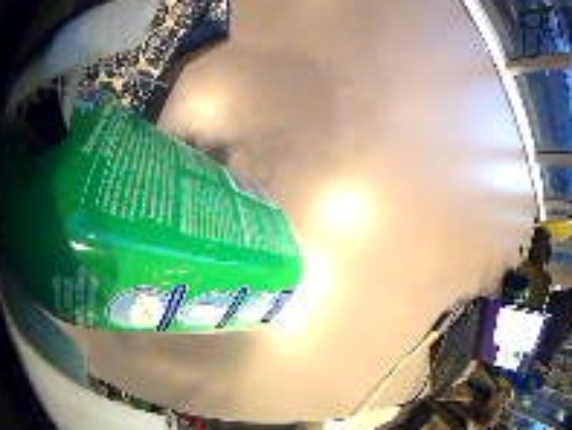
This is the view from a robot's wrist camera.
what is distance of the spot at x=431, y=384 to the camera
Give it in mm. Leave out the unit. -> 456
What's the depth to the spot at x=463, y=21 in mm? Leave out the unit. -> 273
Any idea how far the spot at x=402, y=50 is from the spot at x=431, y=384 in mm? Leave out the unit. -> 852
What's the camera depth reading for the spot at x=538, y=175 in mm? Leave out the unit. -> 1276
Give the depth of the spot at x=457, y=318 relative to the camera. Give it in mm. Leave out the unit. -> 429
